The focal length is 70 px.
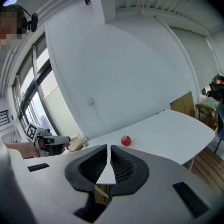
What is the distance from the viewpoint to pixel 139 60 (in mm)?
713

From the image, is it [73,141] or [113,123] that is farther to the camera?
[73,141]

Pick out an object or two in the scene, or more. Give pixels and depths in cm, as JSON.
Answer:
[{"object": "apple", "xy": [125, 140], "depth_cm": 45.9}]

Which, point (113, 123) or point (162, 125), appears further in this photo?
point (113, 123)

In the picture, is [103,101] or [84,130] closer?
[103,101]

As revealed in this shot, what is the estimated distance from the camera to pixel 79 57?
730 millimetres

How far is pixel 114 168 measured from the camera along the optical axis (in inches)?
3.15

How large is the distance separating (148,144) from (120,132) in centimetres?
36.5

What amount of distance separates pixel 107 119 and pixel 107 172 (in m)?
0.64

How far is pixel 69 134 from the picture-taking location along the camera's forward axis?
4.292 ft

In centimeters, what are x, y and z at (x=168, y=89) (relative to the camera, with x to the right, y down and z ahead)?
(81.1, -32.3, 76.8)

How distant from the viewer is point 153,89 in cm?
78.3

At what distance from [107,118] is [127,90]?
0.44 metres

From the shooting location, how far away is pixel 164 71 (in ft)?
2.35

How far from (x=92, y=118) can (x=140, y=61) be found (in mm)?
1018

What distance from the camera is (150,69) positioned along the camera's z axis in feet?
2.40

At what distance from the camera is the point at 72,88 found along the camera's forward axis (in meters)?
0.83

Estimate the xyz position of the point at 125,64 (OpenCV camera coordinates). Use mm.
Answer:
(169, -613, 735)
